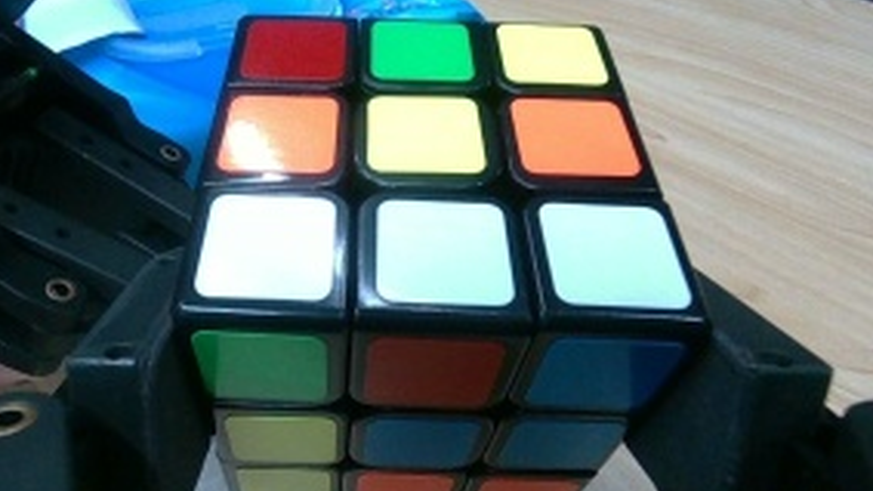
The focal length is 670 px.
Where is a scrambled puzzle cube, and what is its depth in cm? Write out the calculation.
Pixel: (442, 313)
Edge pixels: (187, 258), (693, 273)
Span in pixels = √((693 - 187)² + (273 - 258)²) = 506 px
True span ≈ 5.6 cm
Distance from the camera = focal length · true span / span in pixels = 670 · 5.6 / 506 = 7.4 cm
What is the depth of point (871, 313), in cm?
22.4
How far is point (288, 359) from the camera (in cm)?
7.5
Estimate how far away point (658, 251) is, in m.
0.075
